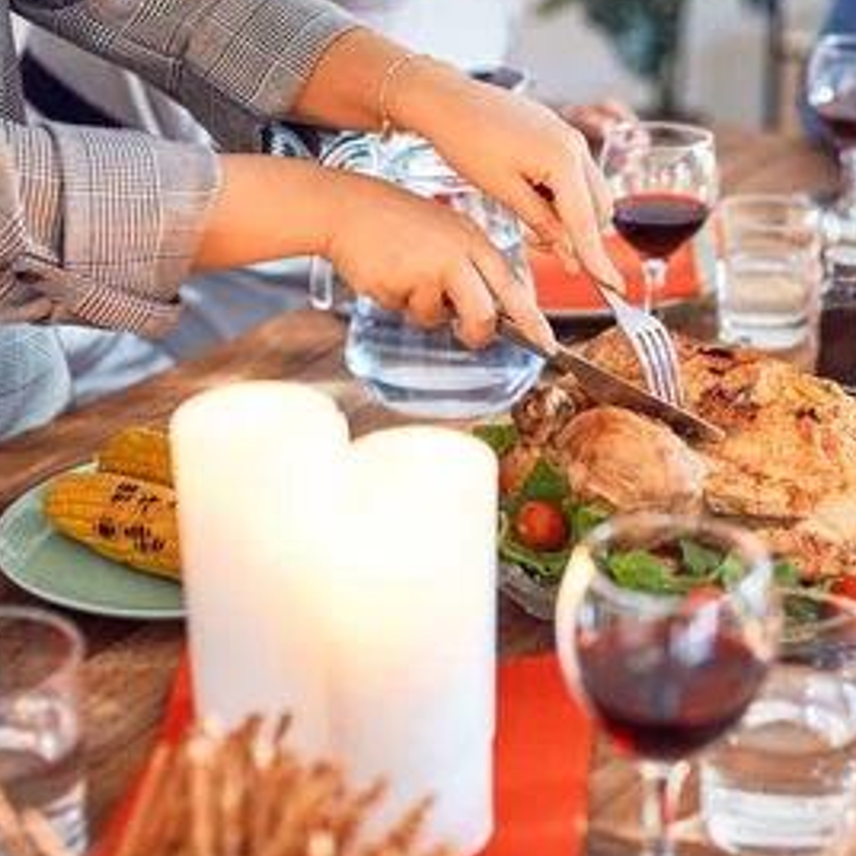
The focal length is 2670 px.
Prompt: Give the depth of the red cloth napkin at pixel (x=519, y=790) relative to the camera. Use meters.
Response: ~1.34 meters

